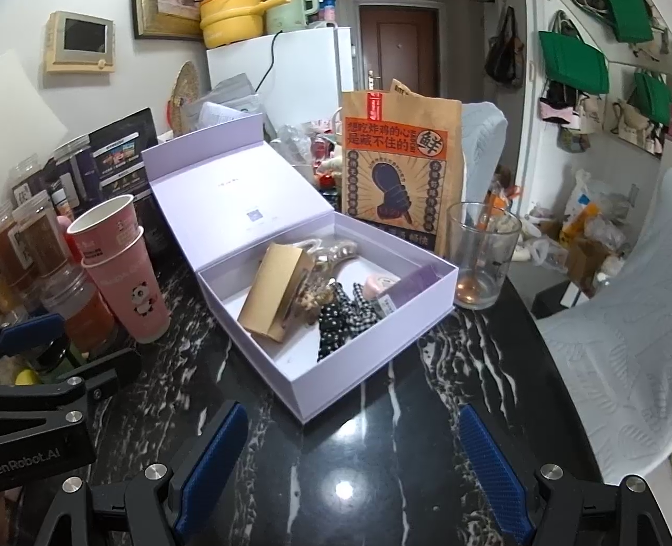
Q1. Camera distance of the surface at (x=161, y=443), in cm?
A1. About 24.9 centimetres

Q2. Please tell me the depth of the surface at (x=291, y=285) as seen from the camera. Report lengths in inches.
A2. About 13.3 inches

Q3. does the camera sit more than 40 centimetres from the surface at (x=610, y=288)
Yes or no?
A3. Yes

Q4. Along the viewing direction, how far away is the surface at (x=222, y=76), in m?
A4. About 0.963 metres

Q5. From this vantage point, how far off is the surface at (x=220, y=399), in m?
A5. About 0.291 metres

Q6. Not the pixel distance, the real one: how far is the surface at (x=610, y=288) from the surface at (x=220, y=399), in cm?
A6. About 85.4 centimetres

